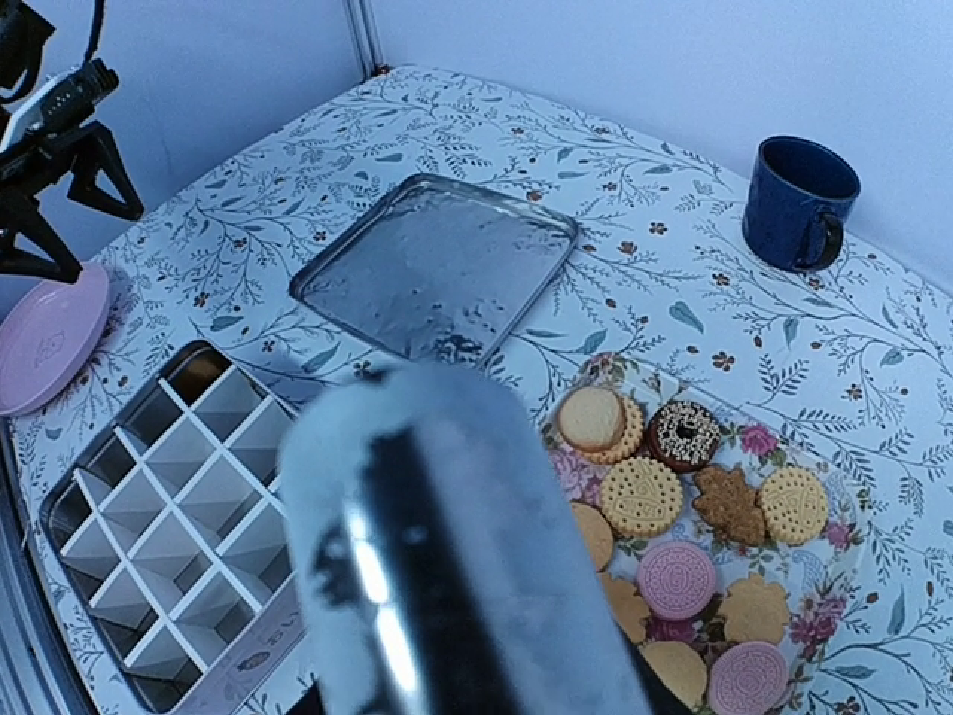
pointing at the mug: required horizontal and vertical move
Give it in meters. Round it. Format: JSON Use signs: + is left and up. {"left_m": -0.23, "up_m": 0.06}
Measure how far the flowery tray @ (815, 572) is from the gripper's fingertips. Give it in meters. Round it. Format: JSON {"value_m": 0.25}
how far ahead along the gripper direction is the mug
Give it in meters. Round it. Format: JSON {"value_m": 0.26}
